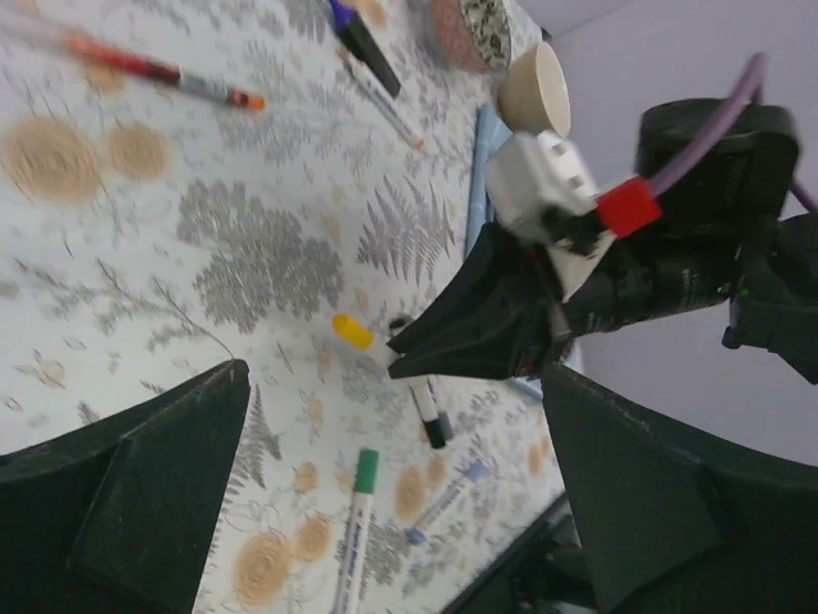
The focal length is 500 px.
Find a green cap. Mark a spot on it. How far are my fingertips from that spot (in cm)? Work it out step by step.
Where the fingertips would meet: at (394, 372), depth ≈ 14.9 cm
Green cap: at (367, 459), depth ≈ 36.1 cm
Ahead = object depth - fingertip depth = 36.1 - 14.9 = 21.2 cm
Right of the fingertips ≈ -2.1 cm
Down from the fingertips ≈ 8.9 cm
Distance = √(ahead² + right² + down²) = √(21.2² + (-2.1)² + 8.9²) = 23.1 cm
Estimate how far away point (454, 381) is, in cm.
47.9
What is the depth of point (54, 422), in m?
0.21
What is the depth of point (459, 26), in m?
0.46
